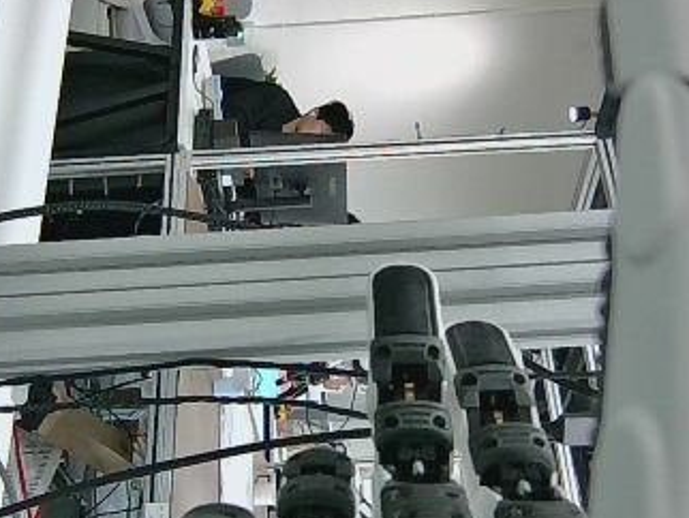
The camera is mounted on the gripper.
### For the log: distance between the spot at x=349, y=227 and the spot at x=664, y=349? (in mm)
I get 382 millimetres.

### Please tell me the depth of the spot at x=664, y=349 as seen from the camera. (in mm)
The spot at x=664, y=349 sits about 80 millimetres away.

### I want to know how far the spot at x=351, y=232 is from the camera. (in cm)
45.9 centimetres, roughly.

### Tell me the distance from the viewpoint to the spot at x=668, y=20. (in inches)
The depth is 3.4 inches.

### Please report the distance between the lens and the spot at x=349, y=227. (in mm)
Estimated at 461 millimetres.

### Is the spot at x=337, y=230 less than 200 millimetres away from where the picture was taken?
No

